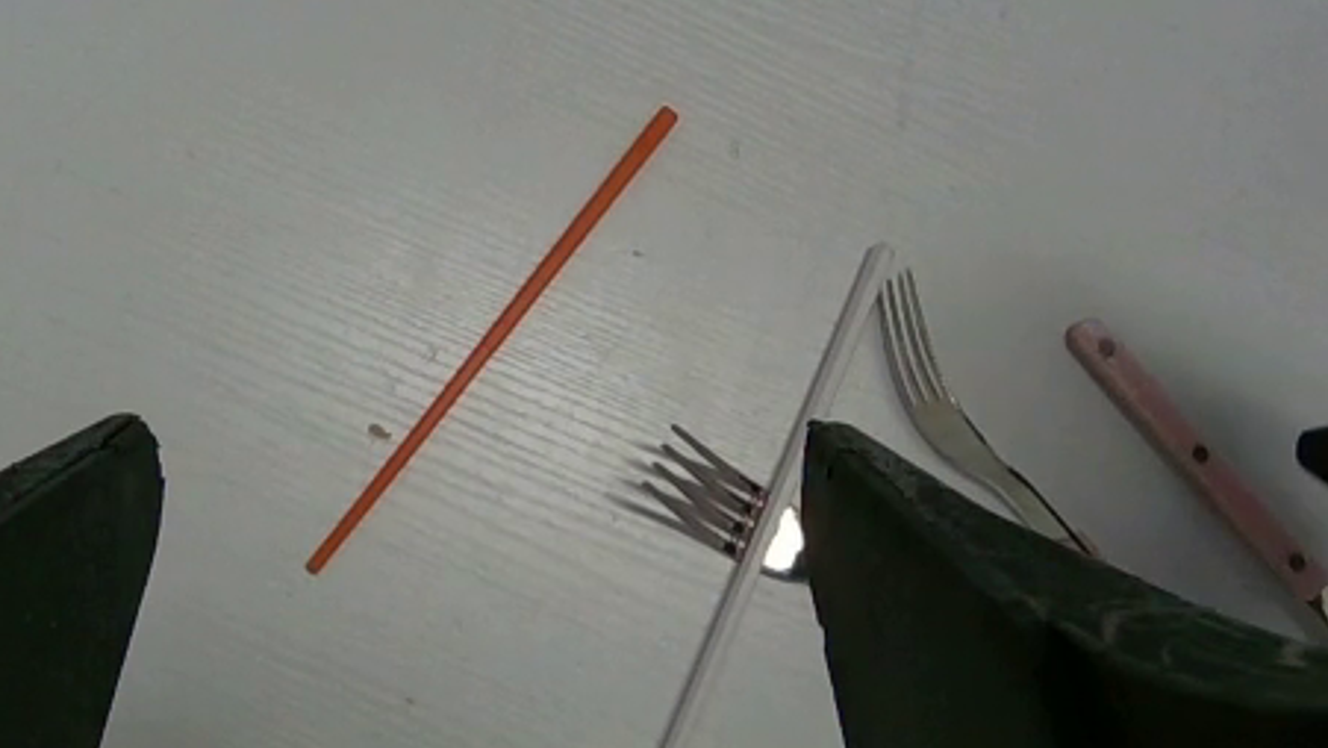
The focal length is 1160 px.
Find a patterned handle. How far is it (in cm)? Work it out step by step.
Pixel: (1105, 360)
Opposite edges: (1074, 324), (1318, 596)
Span in the image = sqrt((1318 - 1074)**2 + (596 - 324)**2) = 365 px
Real span ~ 12.0 cm
Depth = focal length * real span / span in the image = 1160 * 12.0 / 365 = 38.1 cm
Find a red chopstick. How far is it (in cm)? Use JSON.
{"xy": [661, 128], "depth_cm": 39.0}
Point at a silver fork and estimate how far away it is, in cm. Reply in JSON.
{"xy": [929, 399], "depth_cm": 38.2}
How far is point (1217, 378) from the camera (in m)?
0.400
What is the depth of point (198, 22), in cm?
37.6
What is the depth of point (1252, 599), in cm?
38.1
